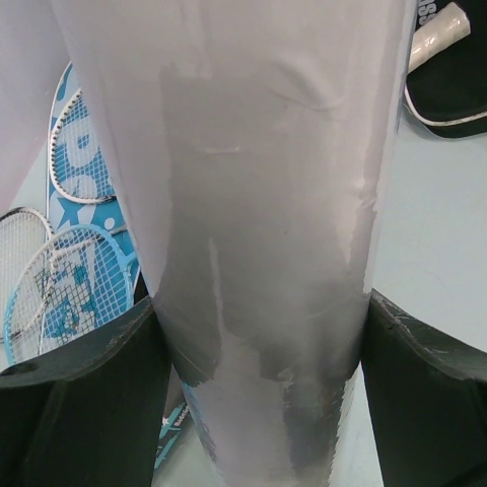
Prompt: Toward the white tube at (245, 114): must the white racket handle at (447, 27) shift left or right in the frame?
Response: left

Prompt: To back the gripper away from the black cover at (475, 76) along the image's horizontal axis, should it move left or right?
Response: left

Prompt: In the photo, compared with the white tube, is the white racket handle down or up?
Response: up

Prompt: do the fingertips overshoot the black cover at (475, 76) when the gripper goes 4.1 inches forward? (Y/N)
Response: N

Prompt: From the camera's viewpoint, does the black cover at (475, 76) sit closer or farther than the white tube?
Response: farther

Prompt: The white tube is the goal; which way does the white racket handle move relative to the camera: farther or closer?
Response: closer

